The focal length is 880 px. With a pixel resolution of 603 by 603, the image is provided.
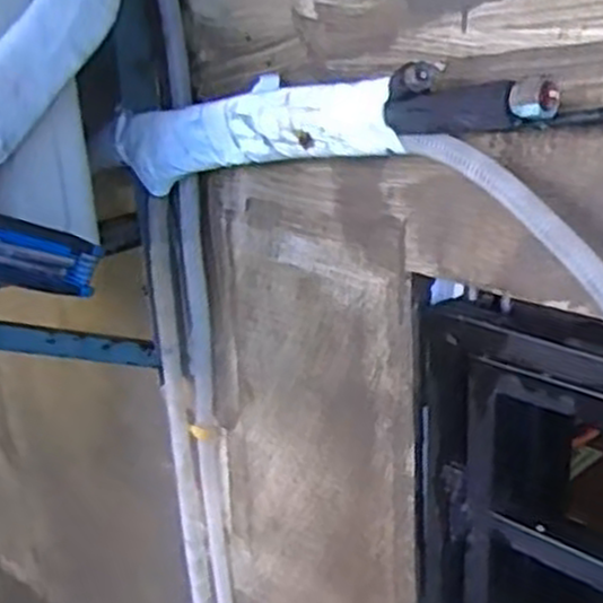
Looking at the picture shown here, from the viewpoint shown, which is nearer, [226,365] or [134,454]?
[226,365]

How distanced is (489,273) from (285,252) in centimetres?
21.0

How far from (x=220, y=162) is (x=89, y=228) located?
0.12 metres

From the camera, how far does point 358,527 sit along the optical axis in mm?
835

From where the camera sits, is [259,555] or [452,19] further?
[259,555]

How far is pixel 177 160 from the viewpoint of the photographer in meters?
0.76

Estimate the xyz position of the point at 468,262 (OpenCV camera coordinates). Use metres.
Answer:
(0.118, -0.028, 0.642)

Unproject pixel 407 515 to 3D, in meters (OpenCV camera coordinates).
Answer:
(0.093, 0.191, 0.787)

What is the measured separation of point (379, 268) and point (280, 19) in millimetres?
214

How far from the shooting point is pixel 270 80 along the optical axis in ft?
2.32

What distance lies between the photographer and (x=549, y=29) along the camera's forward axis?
54.8 cm

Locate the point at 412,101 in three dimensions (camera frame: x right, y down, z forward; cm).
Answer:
(7.1, -13.0, 57.9)

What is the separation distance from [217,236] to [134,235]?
97mm

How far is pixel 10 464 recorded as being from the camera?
1.49 metres

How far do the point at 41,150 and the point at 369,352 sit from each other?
0.31 meters

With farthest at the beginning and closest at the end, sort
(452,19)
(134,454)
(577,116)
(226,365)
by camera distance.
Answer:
(134,454) → (226,365) → (452,19) → (577,116)

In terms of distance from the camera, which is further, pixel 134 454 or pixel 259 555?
pixel 134 454

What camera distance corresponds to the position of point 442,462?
728mm

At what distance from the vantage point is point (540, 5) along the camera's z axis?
548 millimetres

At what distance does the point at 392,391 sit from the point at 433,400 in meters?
0.04

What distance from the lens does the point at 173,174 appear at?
782 millimetres

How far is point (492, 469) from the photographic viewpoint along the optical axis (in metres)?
0.71

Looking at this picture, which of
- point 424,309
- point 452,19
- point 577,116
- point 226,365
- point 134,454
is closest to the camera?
point 577,116
